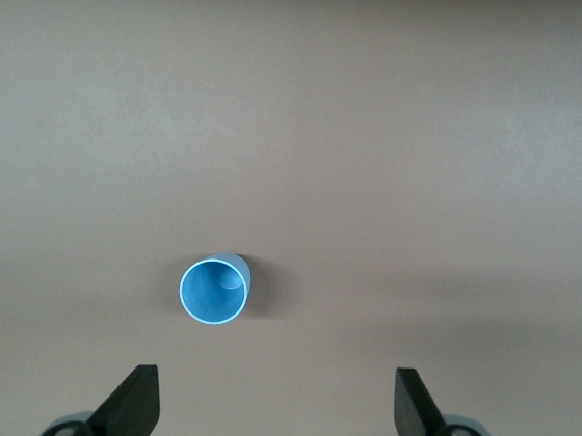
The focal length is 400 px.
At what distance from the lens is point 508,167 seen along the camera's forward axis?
0.538 metres

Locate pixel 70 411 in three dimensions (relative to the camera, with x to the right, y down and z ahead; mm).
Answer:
(-328, 289, 598)

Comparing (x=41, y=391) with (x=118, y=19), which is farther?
(x=41, y=391)

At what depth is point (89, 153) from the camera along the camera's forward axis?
1.850 ft

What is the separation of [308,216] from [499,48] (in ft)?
1.113

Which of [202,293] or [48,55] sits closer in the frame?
[202,293]

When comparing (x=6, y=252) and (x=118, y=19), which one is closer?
(x=118, y=19)

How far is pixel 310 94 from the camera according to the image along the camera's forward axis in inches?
21.37

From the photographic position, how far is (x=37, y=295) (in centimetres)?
58.5

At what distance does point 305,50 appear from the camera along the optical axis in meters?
0.538

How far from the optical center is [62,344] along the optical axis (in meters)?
0.590

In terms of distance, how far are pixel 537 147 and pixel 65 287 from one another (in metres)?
0.688

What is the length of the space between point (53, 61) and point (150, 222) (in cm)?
24.9

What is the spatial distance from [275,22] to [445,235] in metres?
0.367

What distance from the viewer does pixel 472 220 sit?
54.7 centimetres

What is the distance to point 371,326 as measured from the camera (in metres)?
0.566

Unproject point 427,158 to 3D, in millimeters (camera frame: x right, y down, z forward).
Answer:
(186, -81, 543)

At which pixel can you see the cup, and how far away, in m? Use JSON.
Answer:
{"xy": [214, 292], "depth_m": 0.544}
